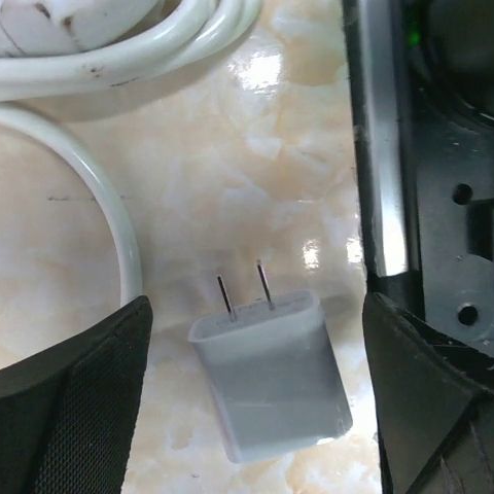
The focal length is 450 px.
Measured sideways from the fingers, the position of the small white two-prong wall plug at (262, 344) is 0.1 cm to the right.
